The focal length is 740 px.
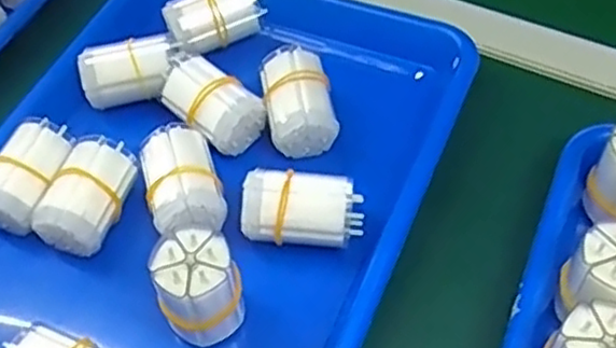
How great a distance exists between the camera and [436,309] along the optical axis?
39.5 centimetres

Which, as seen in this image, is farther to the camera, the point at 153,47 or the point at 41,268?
the point at 153,47

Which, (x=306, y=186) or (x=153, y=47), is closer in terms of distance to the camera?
(x=306, y=186)

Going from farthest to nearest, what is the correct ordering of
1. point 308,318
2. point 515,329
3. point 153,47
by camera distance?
point 153,47 → point 308,318 → point 515,329

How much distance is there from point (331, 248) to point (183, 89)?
13.6 centimetres

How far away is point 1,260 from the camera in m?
0.425

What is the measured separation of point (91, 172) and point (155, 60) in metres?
0.093

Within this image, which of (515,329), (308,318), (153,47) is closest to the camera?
(515,329)

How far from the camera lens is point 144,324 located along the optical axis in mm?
393

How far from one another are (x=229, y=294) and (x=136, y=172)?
10.9 centimetres

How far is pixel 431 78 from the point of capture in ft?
1.598

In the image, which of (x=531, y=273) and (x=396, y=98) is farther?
(x=396, y=98)

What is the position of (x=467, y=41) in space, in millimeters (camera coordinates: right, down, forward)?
(100, -83, 468)

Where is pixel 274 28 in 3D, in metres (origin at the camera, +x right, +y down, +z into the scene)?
(-0.023, -0.100, 0.508)

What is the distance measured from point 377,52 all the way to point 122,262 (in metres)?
0.217

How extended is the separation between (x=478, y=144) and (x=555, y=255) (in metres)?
0.103

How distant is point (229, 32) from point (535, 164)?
213mm

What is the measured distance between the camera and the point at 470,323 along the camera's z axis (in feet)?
1.277

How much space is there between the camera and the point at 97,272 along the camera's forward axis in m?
0.408

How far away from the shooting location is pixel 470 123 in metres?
0.474

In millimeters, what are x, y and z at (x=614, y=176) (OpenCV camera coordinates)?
(158, 1, 385)

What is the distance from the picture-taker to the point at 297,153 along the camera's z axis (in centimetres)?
44.5

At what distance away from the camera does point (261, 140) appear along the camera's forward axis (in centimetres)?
45.3
